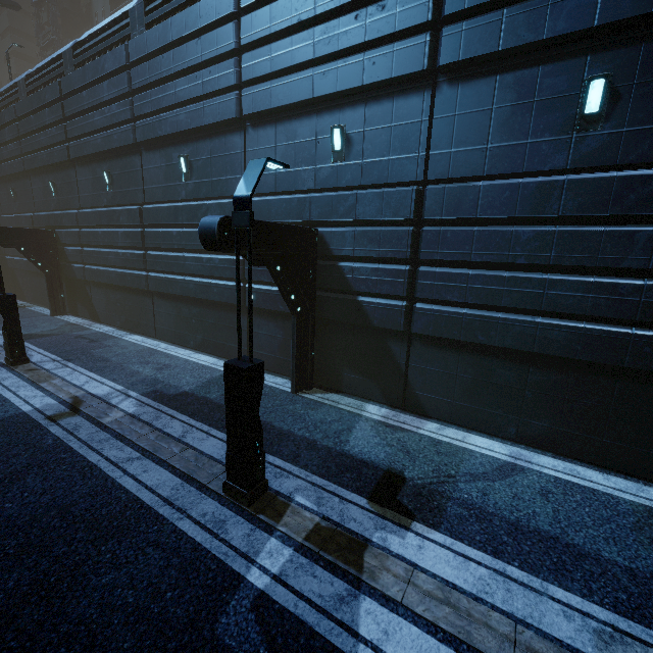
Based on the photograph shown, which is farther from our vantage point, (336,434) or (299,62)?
(299,62)

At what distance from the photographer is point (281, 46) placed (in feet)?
29.8

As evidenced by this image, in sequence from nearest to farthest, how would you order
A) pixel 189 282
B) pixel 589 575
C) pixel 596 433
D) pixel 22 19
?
pixel 589 575 < pixel 596 433 < pixel 189 282 < pixel 22 19

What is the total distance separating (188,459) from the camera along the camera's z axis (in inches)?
265

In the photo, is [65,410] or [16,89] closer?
[65,410]

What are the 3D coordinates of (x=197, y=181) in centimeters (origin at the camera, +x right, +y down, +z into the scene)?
(-477, -537, 1206)

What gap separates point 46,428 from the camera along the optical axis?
304 inches

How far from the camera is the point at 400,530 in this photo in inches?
206

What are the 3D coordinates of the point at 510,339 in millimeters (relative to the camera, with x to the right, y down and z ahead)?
(4111, 285, 7289)

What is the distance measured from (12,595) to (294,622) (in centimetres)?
353

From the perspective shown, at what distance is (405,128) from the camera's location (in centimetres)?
791

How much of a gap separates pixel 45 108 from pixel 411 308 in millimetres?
21984

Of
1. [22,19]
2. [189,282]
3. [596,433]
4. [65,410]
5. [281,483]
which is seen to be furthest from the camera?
[22,19]

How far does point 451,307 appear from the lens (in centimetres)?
791

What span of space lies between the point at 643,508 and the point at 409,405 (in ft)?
15.7

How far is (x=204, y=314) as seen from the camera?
13156 mm

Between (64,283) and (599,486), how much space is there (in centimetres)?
2555

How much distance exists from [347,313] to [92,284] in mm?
15904

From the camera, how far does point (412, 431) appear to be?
26.9 feet

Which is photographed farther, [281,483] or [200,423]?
[200,423]

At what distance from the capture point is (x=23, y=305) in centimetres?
2209

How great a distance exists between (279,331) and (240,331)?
5892mm

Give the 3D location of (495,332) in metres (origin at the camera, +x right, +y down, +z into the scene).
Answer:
(3.84, 0.13, 7.43)
